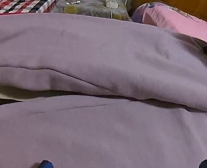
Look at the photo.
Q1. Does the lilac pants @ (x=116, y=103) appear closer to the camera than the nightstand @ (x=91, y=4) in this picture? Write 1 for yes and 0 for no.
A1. 1

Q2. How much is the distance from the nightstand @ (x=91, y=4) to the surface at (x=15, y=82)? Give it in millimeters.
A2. 1041 mm

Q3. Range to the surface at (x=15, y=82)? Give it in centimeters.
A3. 15.8 cm

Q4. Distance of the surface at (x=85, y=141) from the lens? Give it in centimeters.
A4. 13.5 cm

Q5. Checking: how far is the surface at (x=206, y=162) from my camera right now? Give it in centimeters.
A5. 8.6 cm

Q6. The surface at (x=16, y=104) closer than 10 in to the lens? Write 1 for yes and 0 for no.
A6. 1

